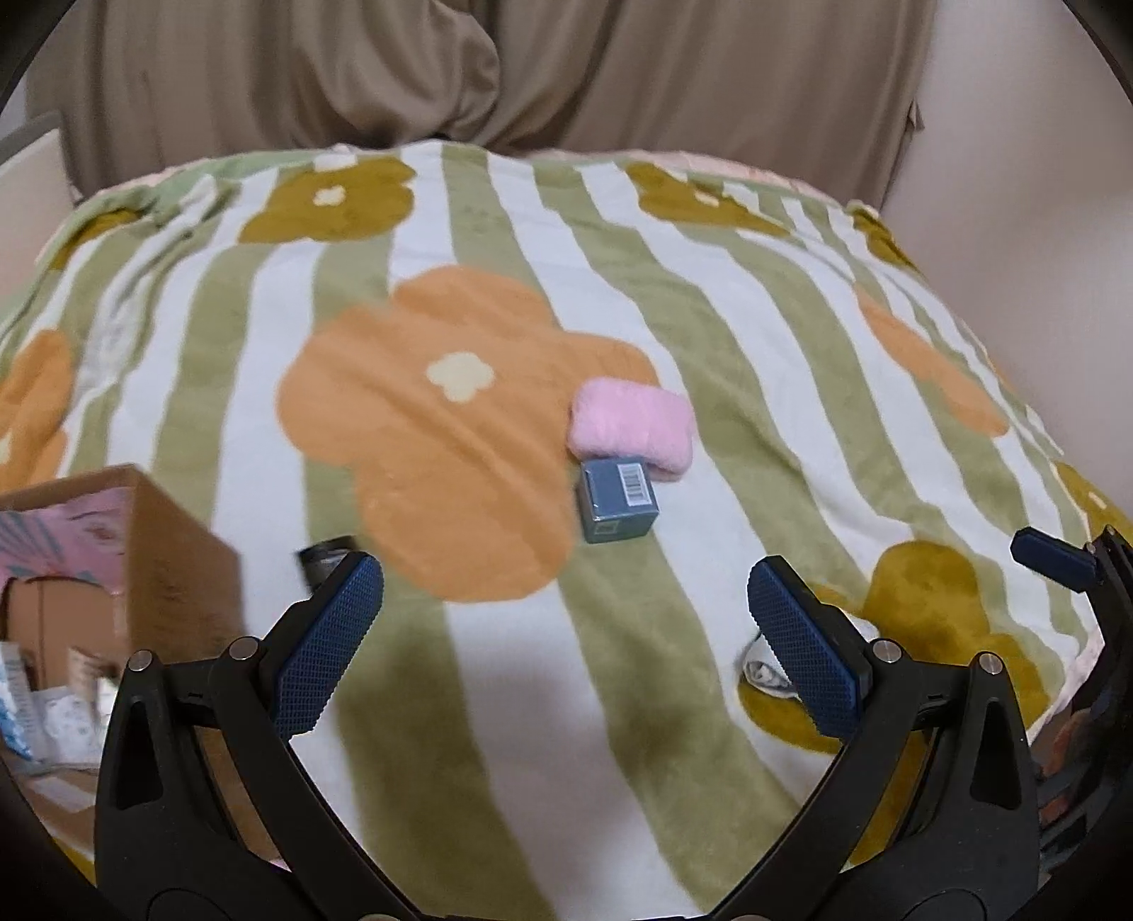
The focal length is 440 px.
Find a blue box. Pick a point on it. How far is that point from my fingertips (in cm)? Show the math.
Where the fingertips would meet: pixel (566, 546), depth ≈ 13.1 cm
Blue box: pixel (615, 490), depth ≈ 23.6 cm
Ahead = object depth − fingertip depth = 23.6 − 13.1 = 10.5 cm
Right of the fingertips ≈ 2.7 cm
Down from the fingertips ≈ -0.3 cm
Total distance = √(ahead² + right² + down²) = √(10.5² + 2.7² + (-0.3)²) = 10.8 cm
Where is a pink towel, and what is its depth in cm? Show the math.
Location: (619, 417)
Edge pixels: (573, 412), (693, 441)
Span in the image = √((693 − 573)² + (441 − 412)²) = 123 px
Actual span ≈ 7.9 cm
Distance = focal length × actual span / span in the image = 440 × 7.9 / 123 = 28.3 cm
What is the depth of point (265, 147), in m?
0.57
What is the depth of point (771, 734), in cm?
17.4
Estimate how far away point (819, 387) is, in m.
0.34
